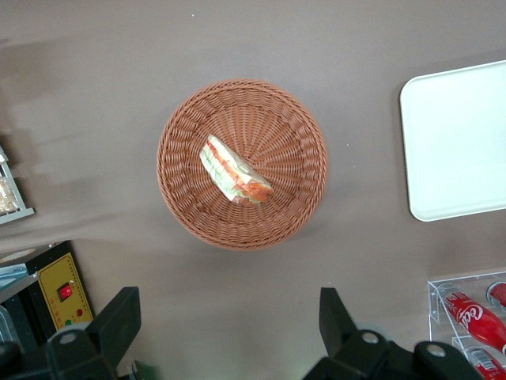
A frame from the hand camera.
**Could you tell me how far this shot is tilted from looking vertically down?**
About 10 degrees

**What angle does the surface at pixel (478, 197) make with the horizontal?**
About 0 degrees

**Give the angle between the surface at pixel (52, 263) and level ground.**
About 89 degrees

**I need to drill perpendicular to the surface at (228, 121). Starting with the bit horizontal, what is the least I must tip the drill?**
About 85 degrees

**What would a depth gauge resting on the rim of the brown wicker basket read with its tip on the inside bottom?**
About 4.8 centimeters

